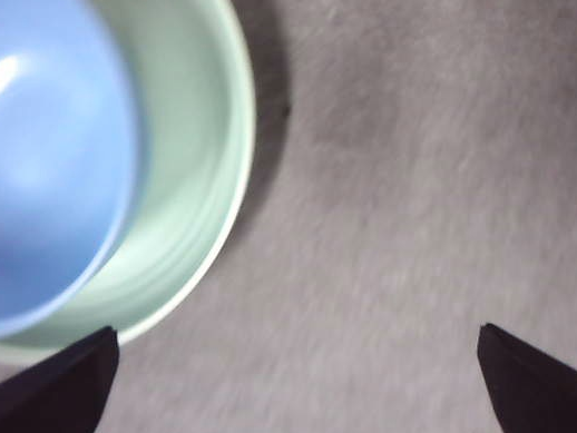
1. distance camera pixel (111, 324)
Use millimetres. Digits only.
225
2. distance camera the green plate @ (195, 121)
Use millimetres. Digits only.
229
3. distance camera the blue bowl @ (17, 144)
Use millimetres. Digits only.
238
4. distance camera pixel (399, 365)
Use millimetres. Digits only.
222
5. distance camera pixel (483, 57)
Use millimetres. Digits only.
207
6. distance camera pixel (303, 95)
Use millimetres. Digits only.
220
